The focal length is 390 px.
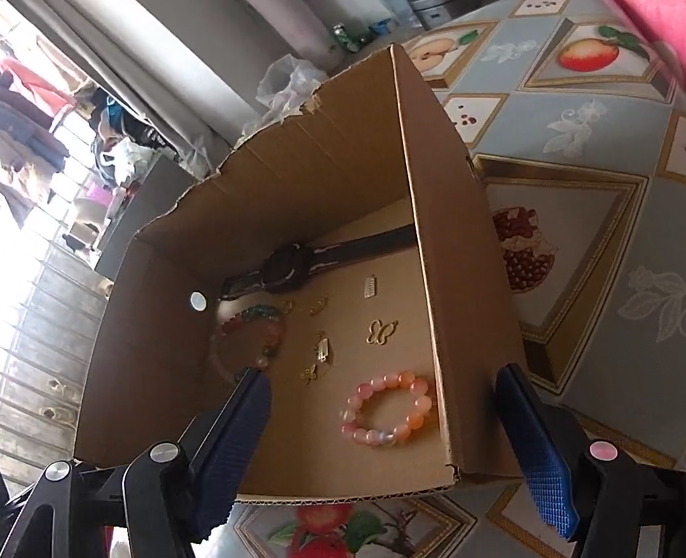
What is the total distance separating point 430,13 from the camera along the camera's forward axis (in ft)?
4.13

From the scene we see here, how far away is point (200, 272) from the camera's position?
14.98 inches

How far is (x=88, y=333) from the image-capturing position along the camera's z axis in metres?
2.17

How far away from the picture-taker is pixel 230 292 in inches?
15.06

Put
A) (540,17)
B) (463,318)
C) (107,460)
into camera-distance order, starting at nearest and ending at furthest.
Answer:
1. (463,318)
2. (107,460)
3. (540,17)

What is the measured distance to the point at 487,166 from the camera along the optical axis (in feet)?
0.83

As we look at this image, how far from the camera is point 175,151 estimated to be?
1.79 m

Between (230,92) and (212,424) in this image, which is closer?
(212,424)

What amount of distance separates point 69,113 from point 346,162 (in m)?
2.80

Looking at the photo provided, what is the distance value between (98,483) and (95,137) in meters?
2.40

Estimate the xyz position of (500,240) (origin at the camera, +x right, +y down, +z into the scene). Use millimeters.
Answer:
(94, -23, 221)

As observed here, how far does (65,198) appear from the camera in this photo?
2.08m

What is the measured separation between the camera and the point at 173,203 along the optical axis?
1511 mm

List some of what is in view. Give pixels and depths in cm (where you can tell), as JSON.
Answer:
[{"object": "open cardboard box", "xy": [456, 272], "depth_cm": 12.6}, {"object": "grey fruit-print cloth", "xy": [628, 253], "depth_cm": 16.1}, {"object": "pink bead bracelet", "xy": [388, 409]}, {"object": "black watch", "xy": [288, 266], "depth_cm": 32.1}, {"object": "multicoloured bead bracelet", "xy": [253, 333]}]

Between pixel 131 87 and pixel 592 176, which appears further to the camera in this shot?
pixel 131 87

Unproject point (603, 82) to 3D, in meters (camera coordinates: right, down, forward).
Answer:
(0.188, -0.147, 0.214)

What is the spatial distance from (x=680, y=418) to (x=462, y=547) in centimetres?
11.9

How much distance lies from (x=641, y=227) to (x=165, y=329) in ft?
1.25
